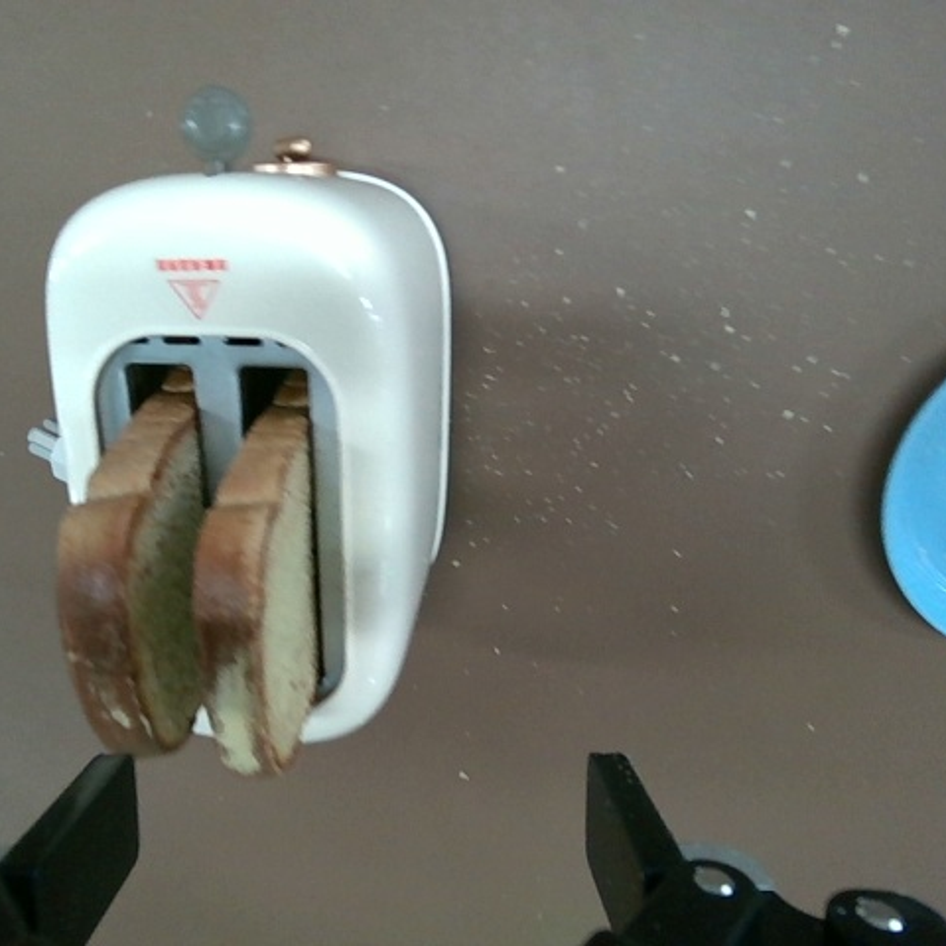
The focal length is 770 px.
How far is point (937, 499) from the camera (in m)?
0.40
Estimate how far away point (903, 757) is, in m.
0.46
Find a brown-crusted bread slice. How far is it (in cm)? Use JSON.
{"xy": [255, 550], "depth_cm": 21.0}
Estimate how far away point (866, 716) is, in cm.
45.5
